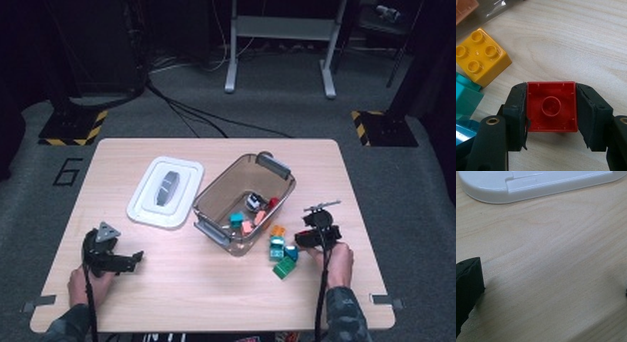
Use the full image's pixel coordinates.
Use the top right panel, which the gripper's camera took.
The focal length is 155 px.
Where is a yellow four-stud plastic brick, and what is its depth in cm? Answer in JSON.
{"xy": [480, 55], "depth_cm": 11.3}
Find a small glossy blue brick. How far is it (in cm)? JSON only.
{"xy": [460, 130], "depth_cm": 8.9}
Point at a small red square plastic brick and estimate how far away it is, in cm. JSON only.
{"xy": [551, 107], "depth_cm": 9.3}
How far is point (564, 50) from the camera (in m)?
0.131
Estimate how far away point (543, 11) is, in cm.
14.0
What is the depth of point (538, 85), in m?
0.094
